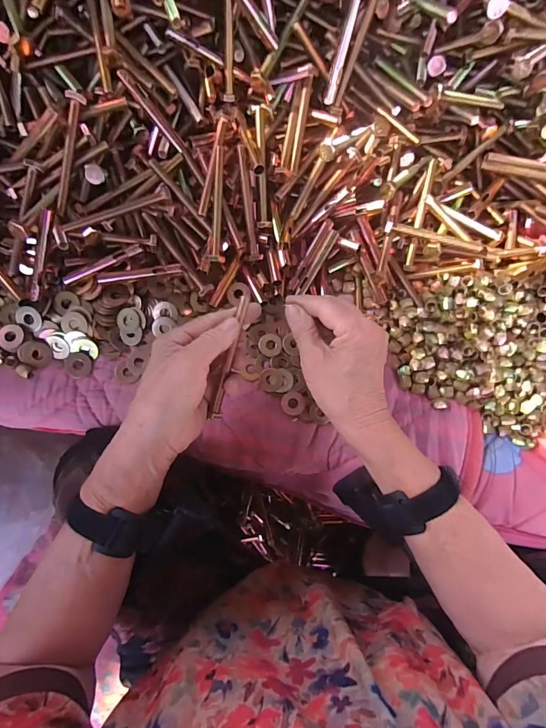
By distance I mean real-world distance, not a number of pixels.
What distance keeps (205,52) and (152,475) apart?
394 millimetres

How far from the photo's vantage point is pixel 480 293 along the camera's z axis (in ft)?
1.328

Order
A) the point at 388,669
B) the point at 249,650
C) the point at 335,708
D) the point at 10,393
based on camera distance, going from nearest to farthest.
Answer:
1. the point at 335,708
2. the point at 388,669
3. the point at 249,650
4. the point at 10,393

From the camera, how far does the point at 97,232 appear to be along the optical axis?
0.361 metres

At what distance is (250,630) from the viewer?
12.02 inches

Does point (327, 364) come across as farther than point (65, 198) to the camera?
No

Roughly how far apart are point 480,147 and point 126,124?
0.380 m

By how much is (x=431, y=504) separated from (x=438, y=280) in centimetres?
24.9

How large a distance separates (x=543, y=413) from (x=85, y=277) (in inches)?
19.60

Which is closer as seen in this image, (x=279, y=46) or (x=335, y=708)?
(x=335, y=708)

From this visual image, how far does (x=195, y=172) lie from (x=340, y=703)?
46.3 centimetres

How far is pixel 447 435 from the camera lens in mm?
385

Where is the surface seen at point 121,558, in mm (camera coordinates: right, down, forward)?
(-117, 149, 261)

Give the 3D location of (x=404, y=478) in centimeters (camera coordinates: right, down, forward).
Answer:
(9.9, 8.9, 27.9)

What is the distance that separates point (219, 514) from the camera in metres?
0.734

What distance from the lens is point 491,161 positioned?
0.450 m

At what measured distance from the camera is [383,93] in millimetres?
430

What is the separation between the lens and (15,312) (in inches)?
13.81

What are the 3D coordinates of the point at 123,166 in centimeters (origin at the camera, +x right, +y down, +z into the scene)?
(-15.4, -19.5, 39.2)

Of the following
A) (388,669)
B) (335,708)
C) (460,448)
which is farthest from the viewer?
(460,448)

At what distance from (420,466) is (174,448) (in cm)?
18.9

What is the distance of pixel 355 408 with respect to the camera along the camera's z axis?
287 mm

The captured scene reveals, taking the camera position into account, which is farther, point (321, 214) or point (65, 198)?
point (321, 214)
